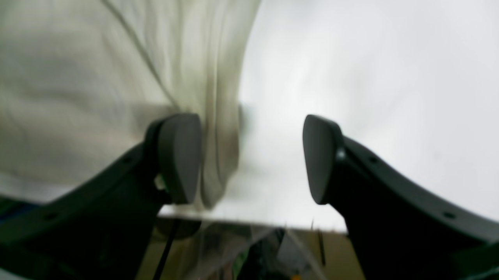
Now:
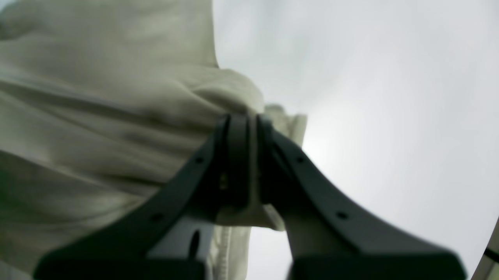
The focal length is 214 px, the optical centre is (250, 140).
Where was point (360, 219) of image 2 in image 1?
on the gripper
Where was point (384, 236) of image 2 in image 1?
on the gripper
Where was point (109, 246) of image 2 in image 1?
on the gripper
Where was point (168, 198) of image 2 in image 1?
on the gripper
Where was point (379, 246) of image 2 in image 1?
on the gripper
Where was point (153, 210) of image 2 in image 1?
on the gripper
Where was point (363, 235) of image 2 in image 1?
on the gripper
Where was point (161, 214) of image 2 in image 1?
on the gripper
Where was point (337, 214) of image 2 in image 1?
on the gripper
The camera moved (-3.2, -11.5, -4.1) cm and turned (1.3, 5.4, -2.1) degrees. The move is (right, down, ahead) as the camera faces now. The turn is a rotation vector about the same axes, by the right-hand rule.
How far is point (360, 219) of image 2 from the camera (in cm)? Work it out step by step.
Match in image 1: it moves with the camera, so can't triangulate
Depth by eye ≈ 5.7 cm
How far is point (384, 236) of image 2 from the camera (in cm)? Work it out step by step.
Match in image 1: it moves with the camera, so can't triangulate
Depth by eye ≈ 5.2 cm
